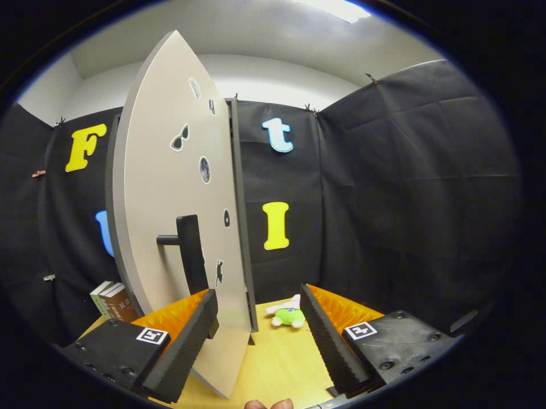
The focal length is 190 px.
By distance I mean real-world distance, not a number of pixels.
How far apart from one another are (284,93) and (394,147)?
0.844 meters

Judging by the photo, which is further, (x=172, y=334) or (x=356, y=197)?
(x=356, y=197)

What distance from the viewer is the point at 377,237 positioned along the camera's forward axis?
785 millimetres

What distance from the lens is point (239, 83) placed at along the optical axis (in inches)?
38.02

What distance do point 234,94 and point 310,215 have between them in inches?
38.11

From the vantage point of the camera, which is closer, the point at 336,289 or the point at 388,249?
the point at 388,249

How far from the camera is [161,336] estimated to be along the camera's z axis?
55 millimetres

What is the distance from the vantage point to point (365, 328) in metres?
0.063

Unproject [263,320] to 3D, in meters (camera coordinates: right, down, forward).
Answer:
(-0.029, 0.561, 0.643)

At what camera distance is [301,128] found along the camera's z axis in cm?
104.2

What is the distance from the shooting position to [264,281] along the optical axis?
96.1cm

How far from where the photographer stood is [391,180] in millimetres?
697

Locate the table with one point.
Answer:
(273, 363)

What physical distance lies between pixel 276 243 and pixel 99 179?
100.3 cm

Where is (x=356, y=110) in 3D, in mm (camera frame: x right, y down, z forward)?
(434, -546, 765)

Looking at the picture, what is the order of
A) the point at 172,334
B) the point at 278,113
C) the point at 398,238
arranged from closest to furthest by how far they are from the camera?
1. the point at 172,334
2. the point at 398,238
3. the point at 278,113

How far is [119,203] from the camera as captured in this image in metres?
0.109

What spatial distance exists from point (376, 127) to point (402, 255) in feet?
2.184
